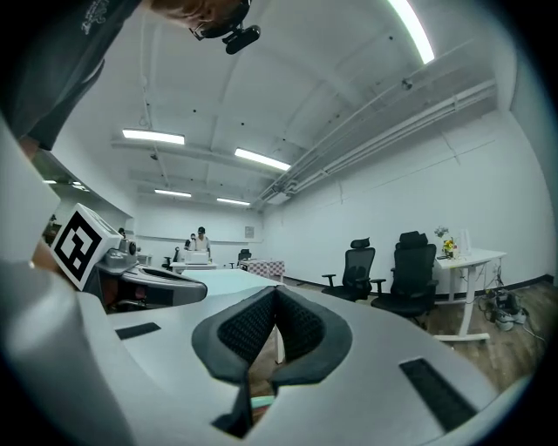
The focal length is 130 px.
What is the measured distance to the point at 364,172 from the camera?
2482 mm

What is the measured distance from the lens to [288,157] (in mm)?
3558

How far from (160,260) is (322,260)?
560.1 centimetres

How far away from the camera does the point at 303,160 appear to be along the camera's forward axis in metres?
3.373

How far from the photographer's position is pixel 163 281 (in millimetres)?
107

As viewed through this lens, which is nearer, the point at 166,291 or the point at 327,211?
the point at 166,291

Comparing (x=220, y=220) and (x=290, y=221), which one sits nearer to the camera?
(x=290, y=221)

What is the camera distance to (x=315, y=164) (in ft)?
11.319

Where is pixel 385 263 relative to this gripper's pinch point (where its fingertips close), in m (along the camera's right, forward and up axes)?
(1.999, 1.826, -0.707)

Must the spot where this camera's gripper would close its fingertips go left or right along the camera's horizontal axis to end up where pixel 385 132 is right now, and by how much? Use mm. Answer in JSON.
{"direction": "right", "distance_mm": 1856}

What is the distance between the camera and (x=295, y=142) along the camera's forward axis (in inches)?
117.31

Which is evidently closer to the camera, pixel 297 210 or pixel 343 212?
pixel 343 212

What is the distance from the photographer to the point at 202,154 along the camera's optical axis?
118.63 inches

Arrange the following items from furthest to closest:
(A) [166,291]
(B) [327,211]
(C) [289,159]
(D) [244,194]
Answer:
(D) [244,194] > (C) [289,159] > (B) [327,211] > (A) [166,291]

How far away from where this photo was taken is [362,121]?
6.167ft

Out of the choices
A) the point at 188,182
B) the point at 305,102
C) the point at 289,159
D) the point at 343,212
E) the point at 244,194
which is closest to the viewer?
the point at 305,102

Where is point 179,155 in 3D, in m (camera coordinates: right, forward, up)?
(-2.476, 2.707, 1.698)

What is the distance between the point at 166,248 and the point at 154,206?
171.7 centimetres

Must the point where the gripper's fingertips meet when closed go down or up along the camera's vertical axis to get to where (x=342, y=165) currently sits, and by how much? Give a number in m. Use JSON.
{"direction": "up", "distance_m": 1.256}

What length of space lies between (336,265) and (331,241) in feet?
1.892

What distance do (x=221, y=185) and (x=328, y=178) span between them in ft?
12.180

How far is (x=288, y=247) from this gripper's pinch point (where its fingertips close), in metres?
4.511

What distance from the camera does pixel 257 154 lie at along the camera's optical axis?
240.6 centimetres

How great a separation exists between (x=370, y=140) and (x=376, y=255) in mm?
2130

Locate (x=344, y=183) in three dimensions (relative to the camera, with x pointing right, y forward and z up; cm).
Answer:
(165.6, 290.7, 93.1)

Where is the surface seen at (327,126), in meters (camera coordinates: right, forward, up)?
(1.184, 2.550, 2.206)

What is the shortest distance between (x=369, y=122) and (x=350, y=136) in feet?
1.766
